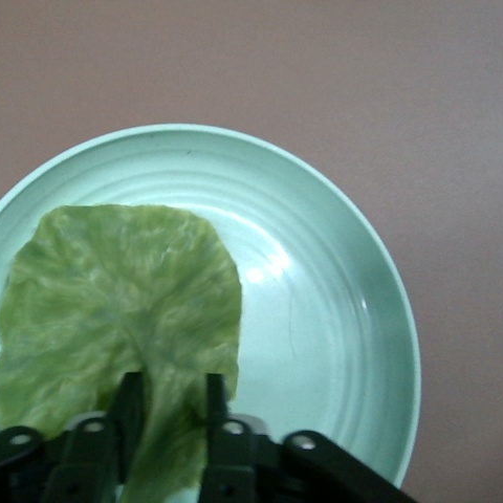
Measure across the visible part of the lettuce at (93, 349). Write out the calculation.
Physical span ≈ 9.2 cm
Endpoints: (0, 343), (235, 360)
Span in pixels = sqrt((235 - 0)^2 + (360 - 343)^2) = 236 px
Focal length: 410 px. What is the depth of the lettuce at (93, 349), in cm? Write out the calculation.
Depth = focal length * physical span / span in pixels = 410 * 9.2 / 236 = 16.0 cm
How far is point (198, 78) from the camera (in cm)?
21.9
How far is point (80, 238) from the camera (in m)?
0.17
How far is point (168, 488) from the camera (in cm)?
14.7
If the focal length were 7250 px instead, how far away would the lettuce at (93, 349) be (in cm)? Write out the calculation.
Depth = focal length * physical span / span in pixels = 7250 * 9.2 / 236 = 282.6 cm
